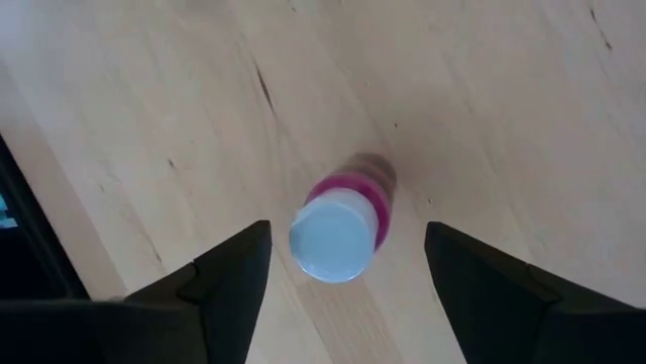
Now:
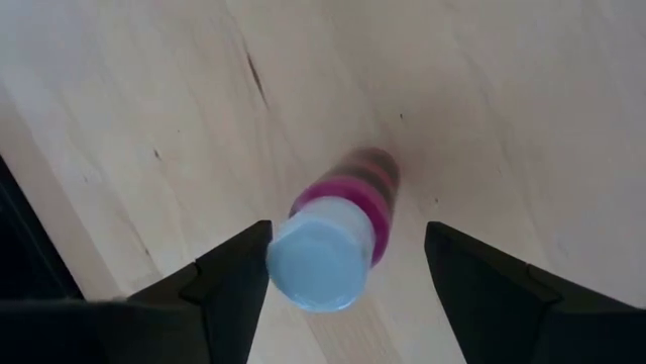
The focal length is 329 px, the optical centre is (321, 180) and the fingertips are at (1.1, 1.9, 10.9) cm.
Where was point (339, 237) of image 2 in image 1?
[351, 217]
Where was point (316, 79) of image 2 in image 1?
[319, 92]
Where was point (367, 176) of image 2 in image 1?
[370, 174]
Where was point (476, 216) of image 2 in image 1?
[467, 216]
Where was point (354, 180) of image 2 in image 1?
[360, 175]
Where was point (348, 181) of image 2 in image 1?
[355, 176]
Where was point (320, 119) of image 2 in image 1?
[323, 128]
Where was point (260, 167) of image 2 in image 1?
[268, 172]
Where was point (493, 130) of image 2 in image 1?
[478, 138]
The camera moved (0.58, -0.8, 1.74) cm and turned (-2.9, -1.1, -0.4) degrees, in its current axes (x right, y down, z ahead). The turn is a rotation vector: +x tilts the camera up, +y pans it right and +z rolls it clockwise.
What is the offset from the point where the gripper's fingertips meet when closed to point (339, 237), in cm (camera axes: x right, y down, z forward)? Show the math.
Match in image 1: (351, 217)
Lens distortion: small
Without the rotation = (351, 217) rotated by (2.9, 1.1, 0.4) degrees = (357, 201)
Shift in y = 201 - 237 = -36 px
Pixels from centre = 201 - 180 = 21 px
Depth = (focal length · move down - pixels from centre · move ahead) / shift = (329 · (-0.8) - 21 · 1.74) / (-36) = (-263.2 - 36.54) / (-36) = -299.74 / (-36) = 8.3 cm
Right of the camera = (x - centre x) · depth / focal length = (339 - 321) · 8.3 / 329 = 0.5 cm
Down from the camera = (y - centre y) · depth / focal length = (237 - 180) · 8.3 / 329 = 1.4 cm
From the fingertips = (right, down, depth) - fingertips = (0.5, 1.4, 8.3) - (1.1, 1.9, 10.9) = (-0.6, -0.5, -2.6) cm
Between the fingers? maybe
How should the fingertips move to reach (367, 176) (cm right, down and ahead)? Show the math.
Match in image 1: (370, 174)
Lens distortion: small
Without the rotation = (370, 174) rotated by (2.9, 1.1, 0.4) degrees = (377, 158)
Shift in y = 158 - 176 = -18 px
Pixels from centre = 158 - 180 = -22 px
Depth = (focal length · move down - pixels from centre · move ahead) / shift = (329 · (-0.8) - (-22) · 1.74) / (-18) = (-263.2 - (-38.28)) / (-18) = -224.92 / (-18) = 12.5 cm
Right of the camera = (x - centre x) · depth / focal length = (367 - 321) · 12.5 / 329 = 1.7 cm
Down from the camera = (y - centre y) · depth / focal length = (176 - 180) · 12.5 / 329 = -0.2 cm
From the fingertips = (right, down, depth) - fingertips = (1.7, -0.2, 12.5) - (1.1, 1.9, 10.9) = (0.6, -2.1, 1.6) cm
Between the fingers? no
